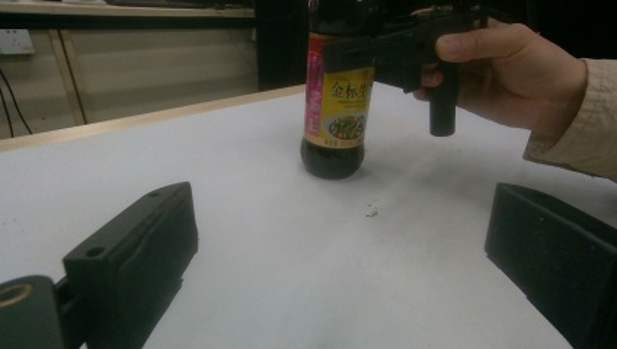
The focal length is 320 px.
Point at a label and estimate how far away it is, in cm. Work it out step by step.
Position in the image: (336, 90)
Edge pixels: (306, 90), (370, 93)
Span in the image = sqrt((370 - 306)^2 + (93 - 90)^2) = 64 px
Physical span ≈ 5.7 cm
Depth = focal length * physical span / span in the image = 320 * 5.7 / 64 = 28.5 cm
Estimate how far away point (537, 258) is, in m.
0.077
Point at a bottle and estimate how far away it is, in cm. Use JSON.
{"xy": [341, 18], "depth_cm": 24.2}
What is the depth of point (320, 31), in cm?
25.2
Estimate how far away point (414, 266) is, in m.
0.219
